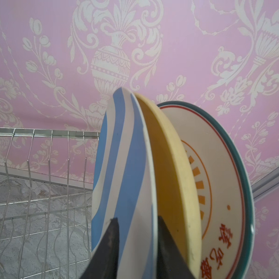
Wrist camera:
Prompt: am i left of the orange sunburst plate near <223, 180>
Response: yes

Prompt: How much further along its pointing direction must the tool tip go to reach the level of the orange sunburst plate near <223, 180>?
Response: about 38 millimetres

